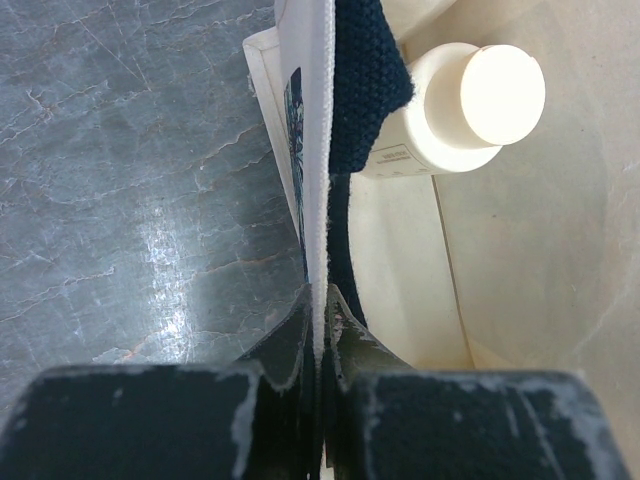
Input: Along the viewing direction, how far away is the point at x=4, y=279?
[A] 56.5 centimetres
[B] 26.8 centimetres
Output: [B] 26.8 centimetres
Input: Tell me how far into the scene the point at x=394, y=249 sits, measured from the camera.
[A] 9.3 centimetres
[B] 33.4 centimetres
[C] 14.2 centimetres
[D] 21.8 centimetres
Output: [B] 33.4 centimetres
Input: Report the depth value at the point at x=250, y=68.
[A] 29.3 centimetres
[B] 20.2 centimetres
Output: [A] 29.3 centimetres
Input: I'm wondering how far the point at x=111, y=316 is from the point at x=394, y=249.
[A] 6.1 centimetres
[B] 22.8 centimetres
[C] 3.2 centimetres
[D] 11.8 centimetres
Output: [B] 22.8 centimetres
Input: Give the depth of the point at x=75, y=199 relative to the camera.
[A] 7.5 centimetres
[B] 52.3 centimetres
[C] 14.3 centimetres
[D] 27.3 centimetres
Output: [D] 27.3 centimetres
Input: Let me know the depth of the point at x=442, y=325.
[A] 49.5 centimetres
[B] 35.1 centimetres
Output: [B] 35.1 centimetres
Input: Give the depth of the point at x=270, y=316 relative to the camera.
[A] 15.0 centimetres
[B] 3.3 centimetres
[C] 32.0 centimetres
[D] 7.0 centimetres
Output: [C] 32.0 centimetres
